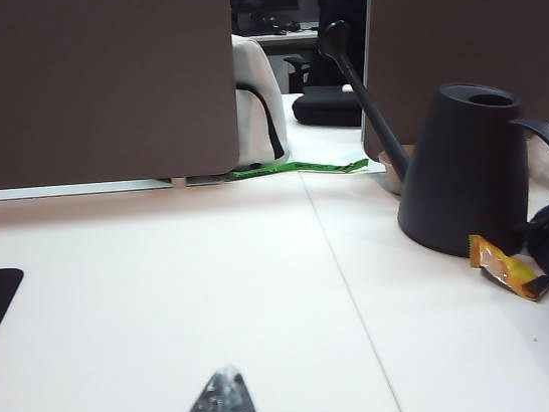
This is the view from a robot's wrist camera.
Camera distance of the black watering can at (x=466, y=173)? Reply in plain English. Looking through the camera, the black watering can at (x=466, y=173) is about 0.488m away.
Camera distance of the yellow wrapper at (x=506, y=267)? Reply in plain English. Looking through the camera, the yellow wrapper at (x=506, y=267) is about 0.461m away.
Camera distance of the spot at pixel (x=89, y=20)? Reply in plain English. Looking through the camera, the spot at pixel (x=89, y=20) is about 0.617m away.
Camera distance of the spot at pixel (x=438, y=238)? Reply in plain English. Looking through the camera, the spot at pixel (x=438, y=238) is about 0.522m away.
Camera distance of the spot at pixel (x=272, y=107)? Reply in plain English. Looking through the camera, the spot at pixel (x=272, y=107) is about 0.777m away.
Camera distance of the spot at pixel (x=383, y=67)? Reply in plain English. Looking through the camera, the spot at pixel (x=383, y=67) is about 0.681m away.
